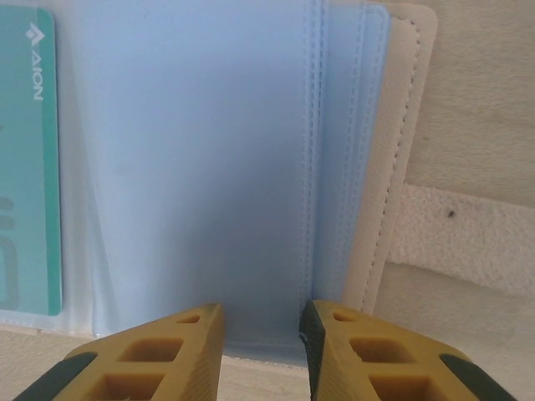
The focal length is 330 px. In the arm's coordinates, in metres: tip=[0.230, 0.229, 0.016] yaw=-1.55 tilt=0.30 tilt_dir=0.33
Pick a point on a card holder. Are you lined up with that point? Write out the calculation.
Card holder: at (210, 167)
Going straight down, the gripper lands at: (269, 308)
Gap right in the picture: about -0.017 m
Gap up in the picture: about 0.042 m
Picture right, in the arm's axes = (cos(yaw), sin(yaw)) = (cos(-1.55), sin(-1.55)) = (0.021, -1.000)
Picture up, in the arm's axes = (-sin(yaw), cos(yaw)) = (1.000, 0.021)
Move = gap right * picture right + gap up * picture up = -0.017 * (0.021, -1.000) + 0.042 * (1.000, 0.021) = (0.042, 0.018) m
New position = tip + move = (0.230, 0.229) + (0.042, 0.018) = (0.272, 0.247) m
Length of the move = sqrt(0.042^2 + 0.018^2) = 0.046 m
Lined up (within 0.02 m)? 0.046 >= 0.02, so no
